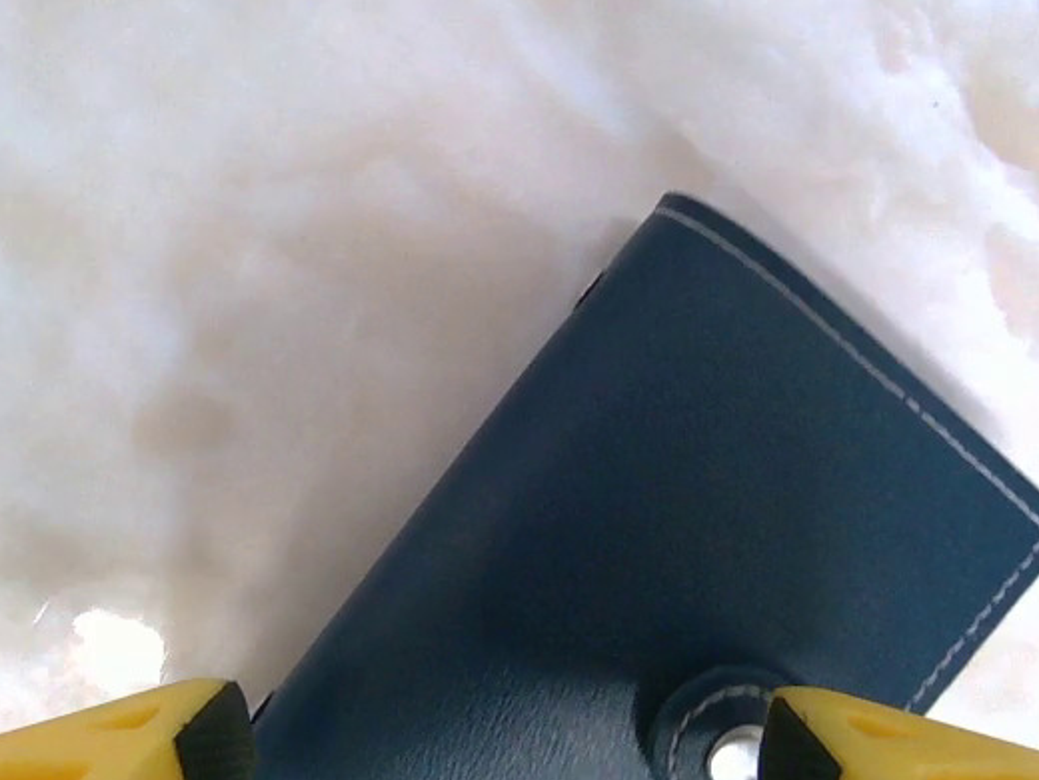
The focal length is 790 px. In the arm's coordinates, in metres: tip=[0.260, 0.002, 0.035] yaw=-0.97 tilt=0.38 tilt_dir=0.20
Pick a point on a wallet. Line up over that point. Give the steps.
Wallet: pixel (718, 507)
Spot straight below the gripper: (491, 681)
Gap right in the image ~ 0.032 m
Gap up in the image ~ 0.023 m
Image right, in the arm's axes = (cos(yaw), sin(yaw)) = (cos(-0.97), sin(-0.97)) = (0.565, -0.825)
Image up, in the arm's axes = (-sin(yaw), cos(yaw)) = (0.825, 0.565)
Move = gap right * image right + gap up * image up = 0.032 * (0.565, -0.825) + 0.023 * (0.825, 0.565) = (0.037, -0.013) m
New position = tip + move = (0.260, 0.002) + (0.037, -0.013) = (0.297, -0.011) m
Distance to move = sqrt(0.037**2 + (-0.013)**2) = 0.039 m
Lined up already (within 0.02 m)? 0.039 >= 0.02, so no
